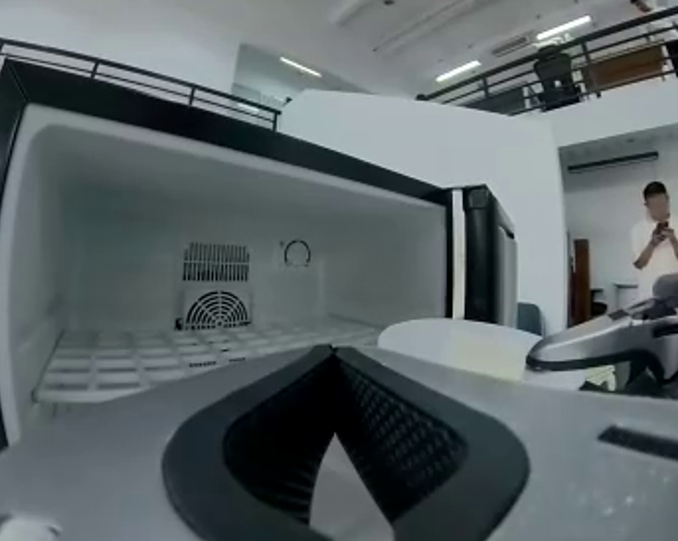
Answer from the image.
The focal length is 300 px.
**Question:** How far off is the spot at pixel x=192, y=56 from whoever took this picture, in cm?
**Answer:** Roughly 332.8cm from the viewpoint.

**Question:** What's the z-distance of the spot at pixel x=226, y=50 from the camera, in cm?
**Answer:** 360.5cm or so.

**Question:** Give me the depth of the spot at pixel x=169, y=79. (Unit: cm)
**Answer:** About 317.3cm from the camera.

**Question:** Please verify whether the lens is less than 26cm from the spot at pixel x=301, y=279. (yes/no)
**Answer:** no

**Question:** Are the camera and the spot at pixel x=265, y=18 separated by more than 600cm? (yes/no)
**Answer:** no

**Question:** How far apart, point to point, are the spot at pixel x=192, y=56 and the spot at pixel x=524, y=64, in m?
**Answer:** It comes to 4.778m.

